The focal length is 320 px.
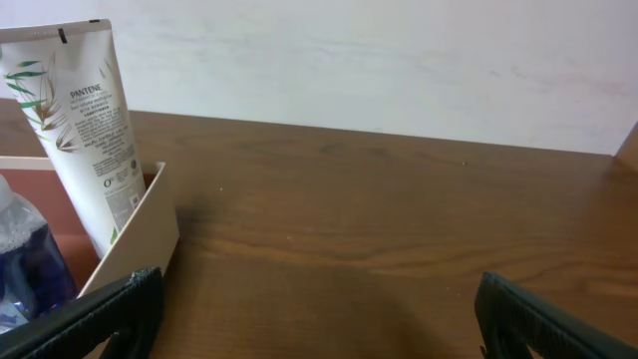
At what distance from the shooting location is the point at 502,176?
1.674ft

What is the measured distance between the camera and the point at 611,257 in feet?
1.208

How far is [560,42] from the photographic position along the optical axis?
514 mm

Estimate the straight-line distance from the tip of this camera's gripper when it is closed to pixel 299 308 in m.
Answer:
0.203

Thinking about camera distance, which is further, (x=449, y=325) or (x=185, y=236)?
(x=185, y=236)

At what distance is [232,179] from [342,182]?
0.152m

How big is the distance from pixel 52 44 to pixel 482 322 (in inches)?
10.29

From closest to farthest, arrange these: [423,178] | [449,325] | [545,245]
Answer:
[449,325], [545,245], [423,178]

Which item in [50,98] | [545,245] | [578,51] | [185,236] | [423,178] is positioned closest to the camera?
[50,98]

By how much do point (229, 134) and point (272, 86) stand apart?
0.115m

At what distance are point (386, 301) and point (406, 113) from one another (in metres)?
0.387

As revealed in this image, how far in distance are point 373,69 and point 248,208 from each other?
326 mm

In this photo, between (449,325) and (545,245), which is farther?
(545,245)

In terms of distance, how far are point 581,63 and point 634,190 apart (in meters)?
0.220

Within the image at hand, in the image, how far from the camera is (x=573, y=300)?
0.311m

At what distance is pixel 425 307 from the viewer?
11.49 inches

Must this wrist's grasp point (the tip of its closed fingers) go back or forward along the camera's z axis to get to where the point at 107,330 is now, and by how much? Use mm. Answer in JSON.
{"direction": "back", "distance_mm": 23}

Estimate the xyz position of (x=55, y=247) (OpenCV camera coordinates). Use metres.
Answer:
(-0.186, 0.050, 0.228)

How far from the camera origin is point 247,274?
30.8 cm

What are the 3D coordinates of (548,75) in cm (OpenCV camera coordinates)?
(39.3, -17.4, 54.1)

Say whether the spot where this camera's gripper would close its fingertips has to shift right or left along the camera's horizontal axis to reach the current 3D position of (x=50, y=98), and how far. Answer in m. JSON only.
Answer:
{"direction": "left", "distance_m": 0.162}

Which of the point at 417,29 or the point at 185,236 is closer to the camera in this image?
the point at 185,236

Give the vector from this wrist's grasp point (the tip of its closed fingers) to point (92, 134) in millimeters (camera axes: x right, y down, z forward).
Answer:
(-153, -65, 125)

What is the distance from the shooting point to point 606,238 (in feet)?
1.299

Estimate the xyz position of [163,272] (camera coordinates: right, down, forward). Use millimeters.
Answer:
(-141, 88, 298)

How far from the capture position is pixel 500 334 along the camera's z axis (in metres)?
0.083

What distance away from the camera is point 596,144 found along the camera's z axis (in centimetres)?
60.0
